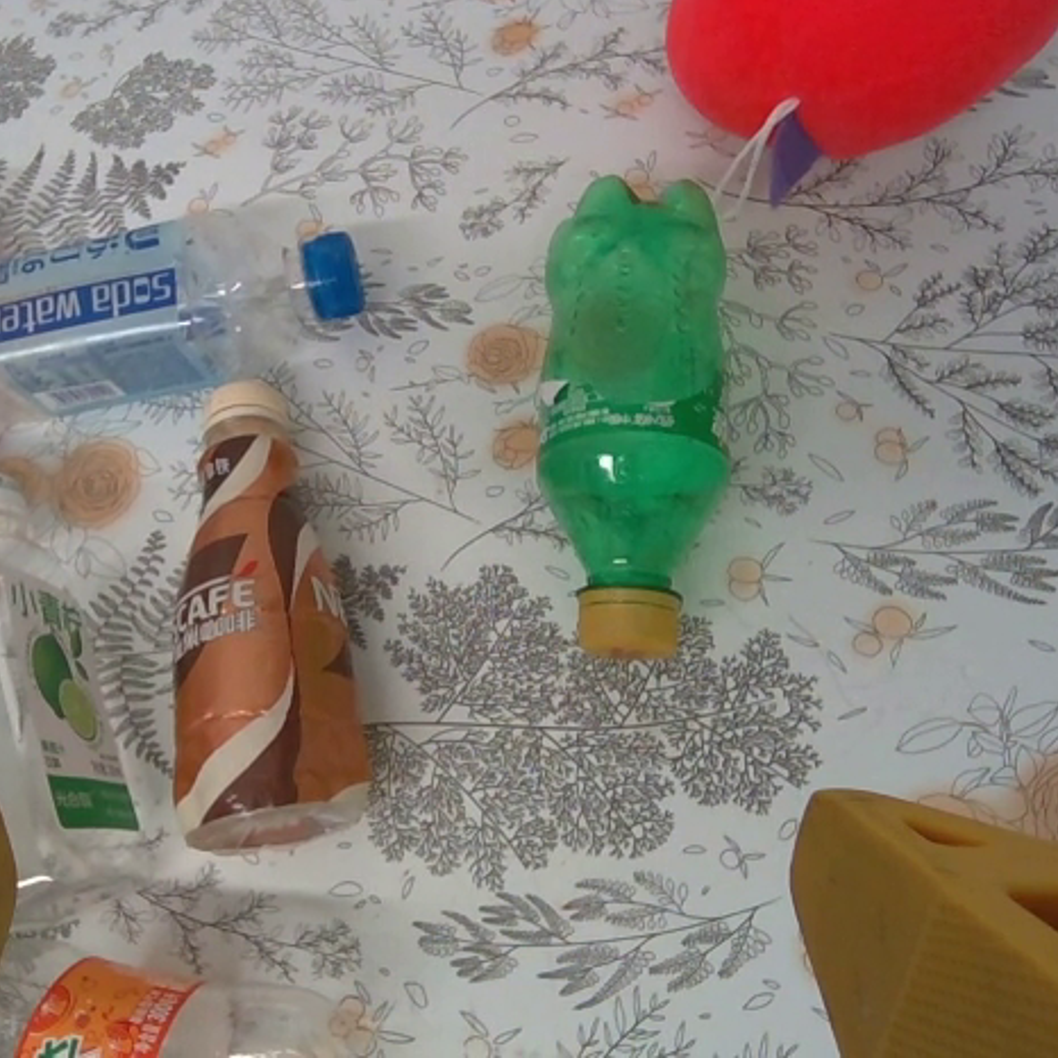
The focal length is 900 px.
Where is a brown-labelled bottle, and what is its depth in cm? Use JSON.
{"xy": [271, 773], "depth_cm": 25.2}
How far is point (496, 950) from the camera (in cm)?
28.2
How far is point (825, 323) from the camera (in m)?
0.329
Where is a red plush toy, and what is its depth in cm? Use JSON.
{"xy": [882, 53], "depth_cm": 27.9}
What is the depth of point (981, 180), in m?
0.335
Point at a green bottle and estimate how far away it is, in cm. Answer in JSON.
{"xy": [634, 457], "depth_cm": 26.8}
